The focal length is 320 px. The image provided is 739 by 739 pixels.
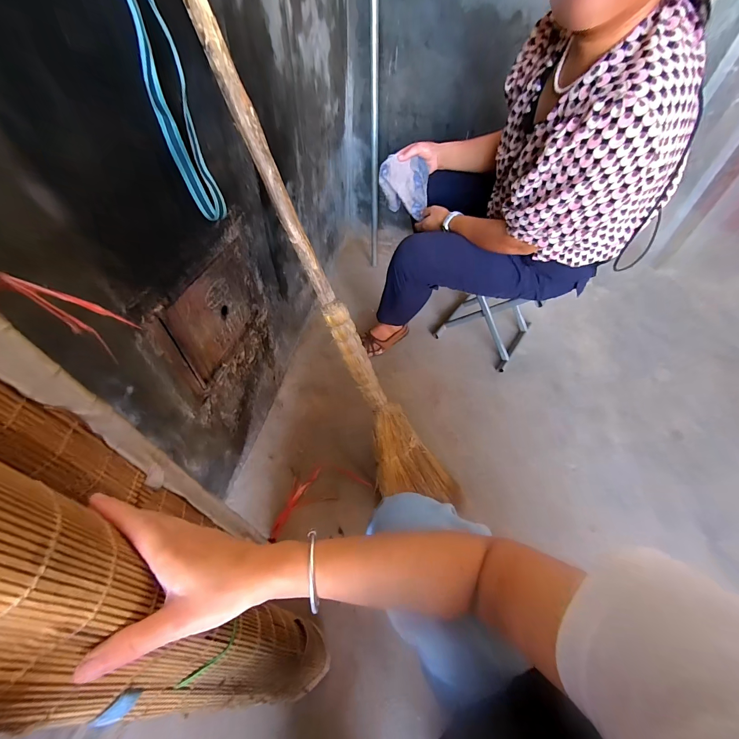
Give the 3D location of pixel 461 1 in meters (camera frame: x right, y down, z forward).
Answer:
(0.271, -1.089, 0.959)

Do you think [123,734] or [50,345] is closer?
[50,345]

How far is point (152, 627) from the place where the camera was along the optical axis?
9.19 inches

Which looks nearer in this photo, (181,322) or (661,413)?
(181,322)

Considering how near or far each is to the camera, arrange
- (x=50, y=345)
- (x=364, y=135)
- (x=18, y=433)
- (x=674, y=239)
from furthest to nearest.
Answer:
(x=674, y=239)
(x=364, y=135)
(x=50, y=345)
(x=18, y=433)

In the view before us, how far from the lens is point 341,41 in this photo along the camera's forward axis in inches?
40.77

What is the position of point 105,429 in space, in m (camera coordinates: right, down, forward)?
(-0.272, 0.062, 0.333)

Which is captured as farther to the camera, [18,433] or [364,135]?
[364,135]

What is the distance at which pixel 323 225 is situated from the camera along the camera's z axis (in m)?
1.176

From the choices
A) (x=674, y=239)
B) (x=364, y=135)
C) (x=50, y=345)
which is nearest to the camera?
(x=50, y=345)

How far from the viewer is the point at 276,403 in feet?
3.249

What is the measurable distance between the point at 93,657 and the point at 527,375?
3.748 ft

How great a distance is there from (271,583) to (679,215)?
194.8cm

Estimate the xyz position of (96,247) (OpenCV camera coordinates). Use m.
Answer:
(-0.315, -0.141, 0.373)

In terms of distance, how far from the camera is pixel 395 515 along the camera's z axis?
377 mm

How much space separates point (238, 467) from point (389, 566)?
666 millimetres

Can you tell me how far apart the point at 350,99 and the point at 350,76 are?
0.062 metres

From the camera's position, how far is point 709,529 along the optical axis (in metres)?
0.889

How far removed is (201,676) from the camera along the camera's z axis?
13.14 inches

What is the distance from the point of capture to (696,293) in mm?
1526

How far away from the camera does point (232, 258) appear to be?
2.081 feet

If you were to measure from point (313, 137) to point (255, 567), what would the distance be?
1.086 meters

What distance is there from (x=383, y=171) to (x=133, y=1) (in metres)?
0.635
